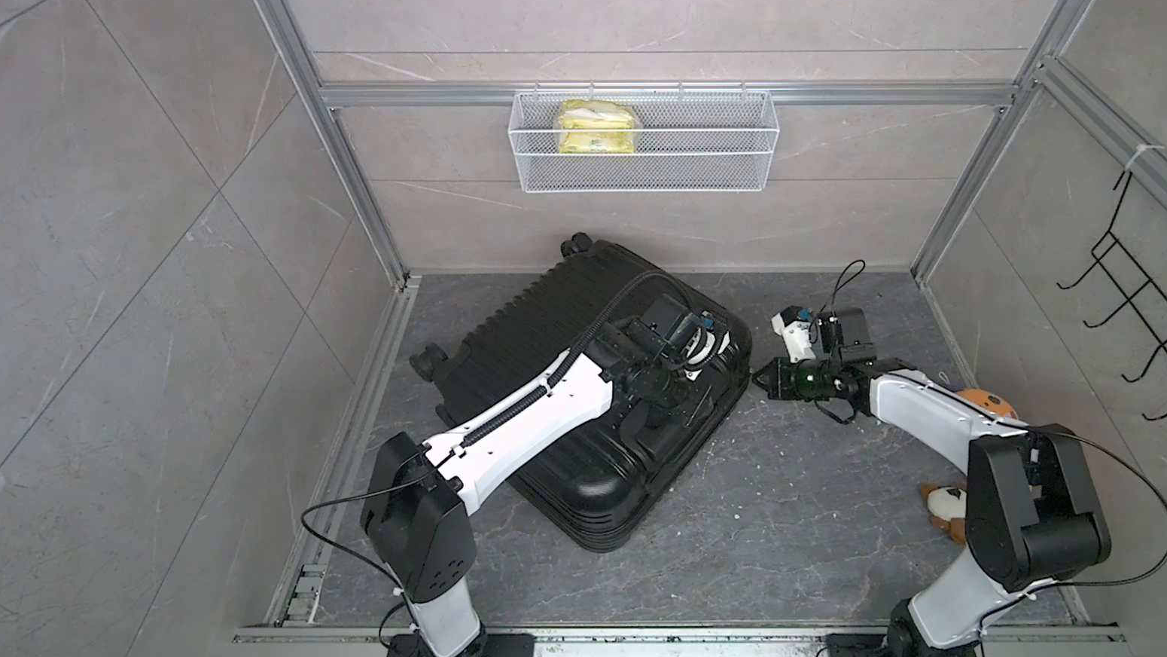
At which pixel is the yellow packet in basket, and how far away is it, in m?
(574, 114), 0.883 m
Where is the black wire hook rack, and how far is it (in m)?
(1138, 289), 0.731 m
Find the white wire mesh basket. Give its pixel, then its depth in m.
(681, 142), 0.913 m
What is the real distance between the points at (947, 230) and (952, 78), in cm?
34.1
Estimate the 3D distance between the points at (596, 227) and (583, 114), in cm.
31.9
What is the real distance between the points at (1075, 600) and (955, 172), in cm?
75.8
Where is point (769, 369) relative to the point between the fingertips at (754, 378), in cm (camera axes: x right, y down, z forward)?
1.5, -1.9, -3.9
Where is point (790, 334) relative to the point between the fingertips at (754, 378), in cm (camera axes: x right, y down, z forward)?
4.1, -7.8, -6.7
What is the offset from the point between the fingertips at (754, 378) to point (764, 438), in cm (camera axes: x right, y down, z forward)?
2.5, 10.9, 3.3
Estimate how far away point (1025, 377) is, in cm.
97.3
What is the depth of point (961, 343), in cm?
116.5
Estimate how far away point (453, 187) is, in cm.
110.1
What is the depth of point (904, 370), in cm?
67.5
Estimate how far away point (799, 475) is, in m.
0.93
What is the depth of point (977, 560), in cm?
50.9
